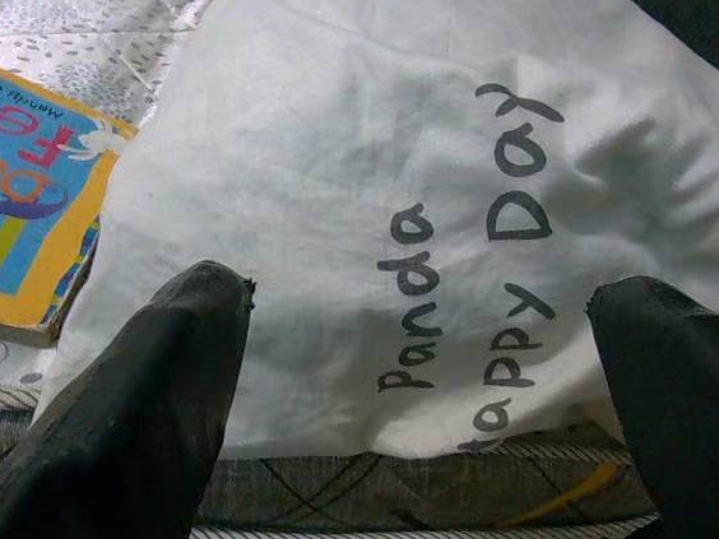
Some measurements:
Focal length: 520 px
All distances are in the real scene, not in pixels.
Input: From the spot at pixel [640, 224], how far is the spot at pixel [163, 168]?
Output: 179 mm
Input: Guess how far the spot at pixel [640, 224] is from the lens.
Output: 182 mm
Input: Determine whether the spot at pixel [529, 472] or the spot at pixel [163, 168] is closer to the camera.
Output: the spot at pixel [163, 168]
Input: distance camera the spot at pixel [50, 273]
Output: 276 mm
